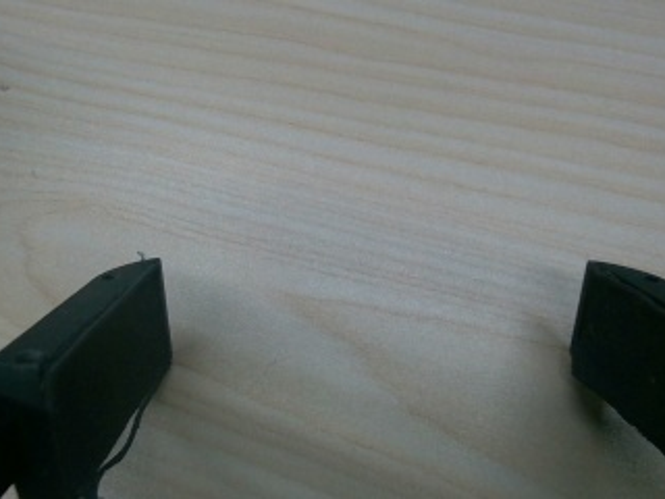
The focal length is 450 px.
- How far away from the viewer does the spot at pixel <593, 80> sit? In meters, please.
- around 0.141 m
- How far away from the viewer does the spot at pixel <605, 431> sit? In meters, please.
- around 0.094 m
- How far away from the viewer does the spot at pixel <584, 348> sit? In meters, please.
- around 0.082 m
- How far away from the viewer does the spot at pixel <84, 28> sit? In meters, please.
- around 0.151 m
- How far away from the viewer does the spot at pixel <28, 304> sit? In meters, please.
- around 0.106 m
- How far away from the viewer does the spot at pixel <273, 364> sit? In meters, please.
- around 0.100 m
